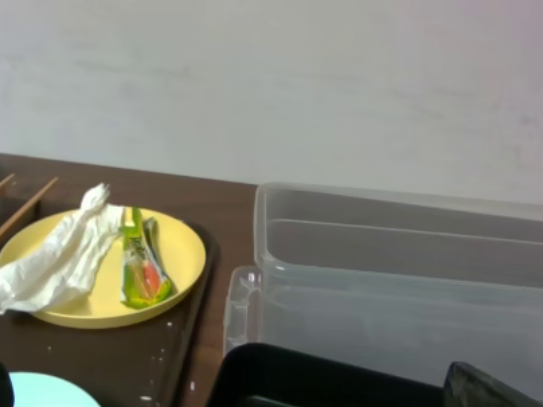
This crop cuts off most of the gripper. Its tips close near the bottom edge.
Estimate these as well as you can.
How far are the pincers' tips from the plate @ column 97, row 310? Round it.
28 centimeters
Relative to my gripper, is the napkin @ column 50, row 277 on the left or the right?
left
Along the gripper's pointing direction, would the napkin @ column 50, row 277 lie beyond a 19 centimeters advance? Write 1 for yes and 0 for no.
1
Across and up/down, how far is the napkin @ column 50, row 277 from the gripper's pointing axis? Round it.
15 centimeters left, 12 centimeters down
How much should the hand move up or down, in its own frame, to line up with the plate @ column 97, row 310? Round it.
13 centimeters down
